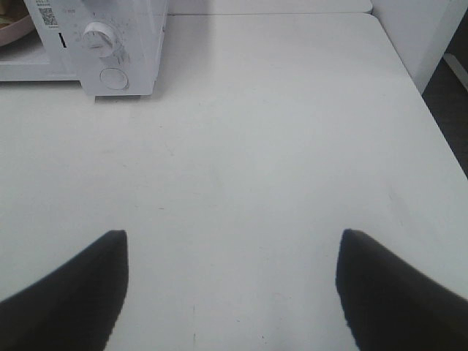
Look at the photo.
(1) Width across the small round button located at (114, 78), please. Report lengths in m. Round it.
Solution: I'd put it at 0.04 metres.
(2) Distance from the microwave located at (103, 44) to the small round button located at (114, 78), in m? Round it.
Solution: My estimate is 0.07 metres.
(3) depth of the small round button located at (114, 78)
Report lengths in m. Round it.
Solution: Looks like 0.49 metres.
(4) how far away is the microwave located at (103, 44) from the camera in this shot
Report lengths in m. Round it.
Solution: Approximately 0.43 metres.
